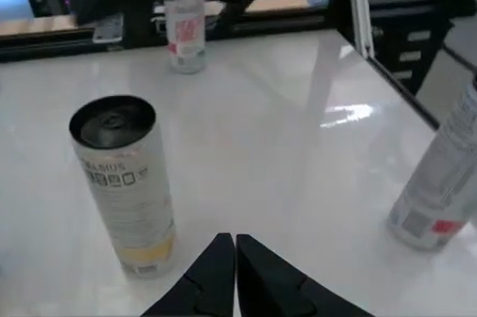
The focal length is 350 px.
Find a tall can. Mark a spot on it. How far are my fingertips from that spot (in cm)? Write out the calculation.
Where the fingertips would meet: at (233, 249), depth ≈ 11.0 cm
Tall can: at (184, 18), depth ≈ 49.5 cm
Ahead = object depth − fingertip depth = 49.5 − 11.0 = 38.5 cm
Right of the fingertips ≈ -3.4 cm
Down from the fingertips ≈ -26.4 cm
Total distance = √(ahead² + right² + down²) = √(38.5² + (-3.4)² + (-26.4)²) = 46.8 cm
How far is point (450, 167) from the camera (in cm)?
26.3
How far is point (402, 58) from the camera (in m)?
0.736
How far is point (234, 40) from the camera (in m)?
0.640
